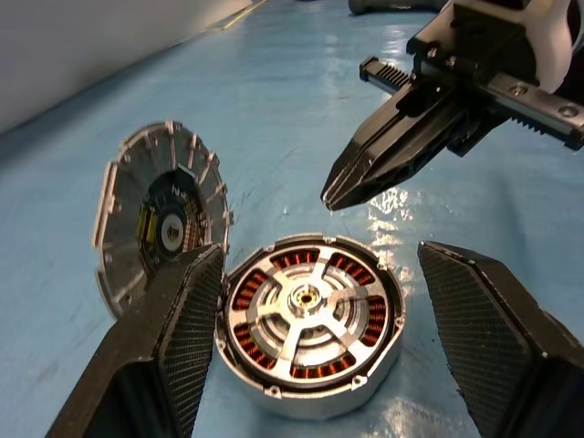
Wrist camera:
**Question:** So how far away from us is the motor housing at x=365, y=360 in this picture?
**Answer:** About 15 cm.

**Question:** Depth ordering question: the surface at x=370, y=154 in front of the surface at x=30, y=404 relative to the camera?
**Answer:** Yes.

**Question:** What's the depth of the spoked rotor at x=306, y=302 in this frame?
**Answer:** About 18 cm.

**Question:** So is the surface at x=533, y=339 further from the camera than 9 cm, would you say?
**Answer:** No.

